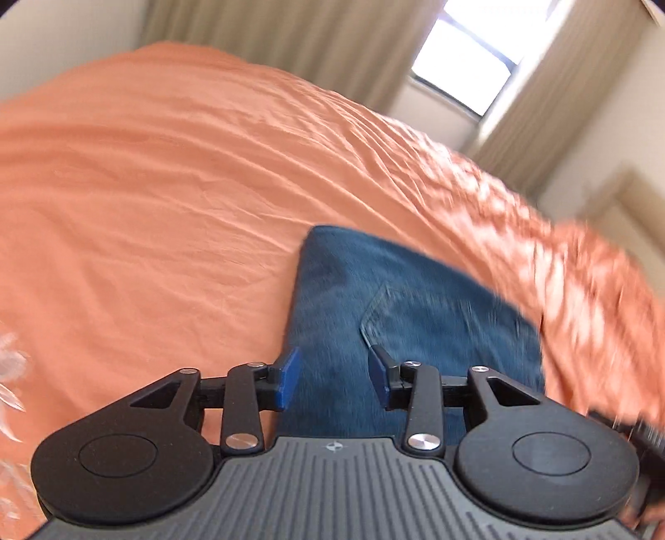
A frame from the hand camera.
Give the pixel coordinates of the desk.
I can't see the desk here.

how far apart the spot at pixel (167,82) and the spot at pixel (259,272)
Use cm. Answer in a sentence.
I get 48.9 cm.

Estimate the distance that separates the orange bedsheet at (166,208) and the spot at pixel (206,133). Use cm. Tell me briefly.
approx 16.7 cm

